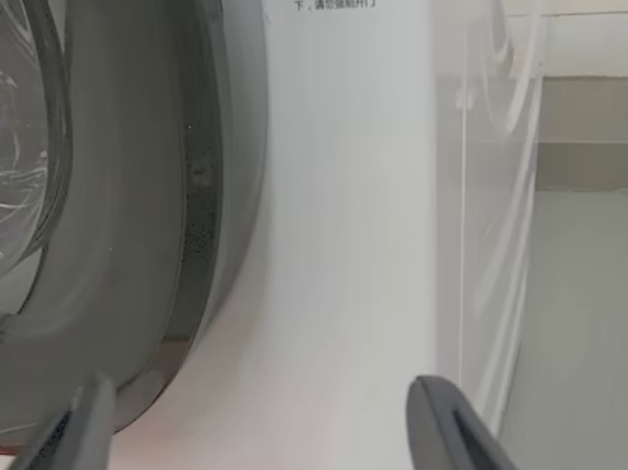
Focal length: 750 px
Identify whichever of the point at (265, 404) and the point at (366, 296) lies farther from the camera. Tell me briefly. Farther: the point at (265, 404)
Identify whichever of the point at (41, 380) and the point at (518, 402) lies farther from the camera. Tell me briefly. Farther: the point at (518, 402)
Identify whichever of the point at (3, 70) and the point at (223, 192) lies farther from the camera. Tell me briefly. Farther: the point at (3, 70)
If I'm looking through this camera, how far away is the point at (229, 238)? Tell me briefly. 29.7 cm from the camera.
